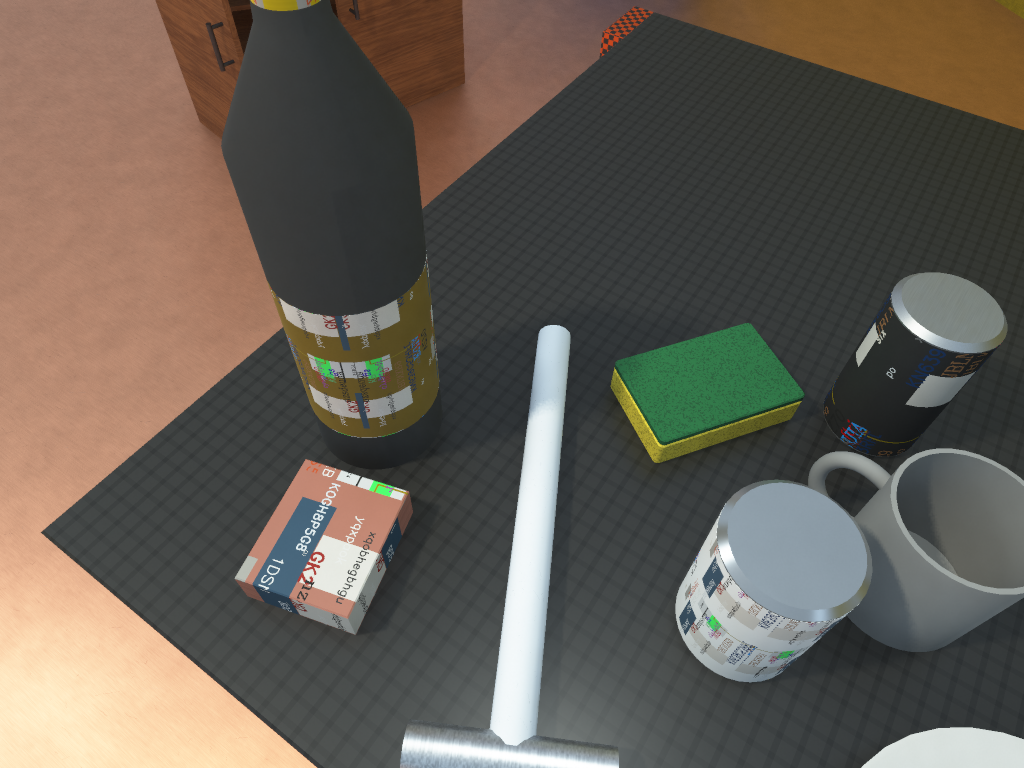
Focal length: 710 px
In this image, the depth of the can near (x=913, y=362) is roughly 42.8 centimeters.
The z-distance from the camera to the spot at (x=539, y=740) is 36.9 centimeters.
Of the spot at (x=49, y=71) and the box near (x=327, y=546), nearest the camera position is the box near (x=327, y=546).
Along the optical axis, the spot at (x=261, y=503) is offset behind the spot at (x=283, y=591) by 6.6 centimeters.
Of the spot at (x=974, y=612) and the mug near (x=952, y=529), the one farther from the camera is the mug near (x=952, y=529).
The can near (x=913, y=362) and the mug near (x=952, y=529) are 10.8 centimeters apart.
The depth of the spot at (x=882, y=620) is 41.0 centimeters.
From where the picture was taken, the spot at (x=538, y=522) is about 44.1 centimeters away.
